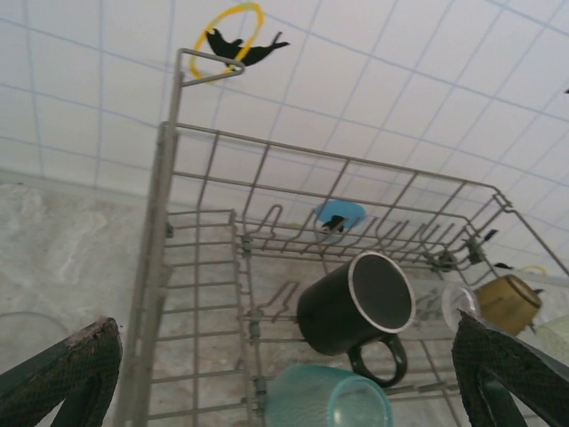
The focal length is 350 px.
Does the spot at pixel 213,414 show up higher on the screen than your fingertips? No
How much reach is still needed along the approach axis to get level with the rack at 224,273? 11.6 inches
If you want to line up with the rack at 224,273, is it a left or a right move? Left
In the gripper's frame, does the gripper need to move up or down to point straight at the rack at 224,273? Down
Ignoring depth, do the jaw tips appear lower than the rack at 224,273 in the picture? Yes
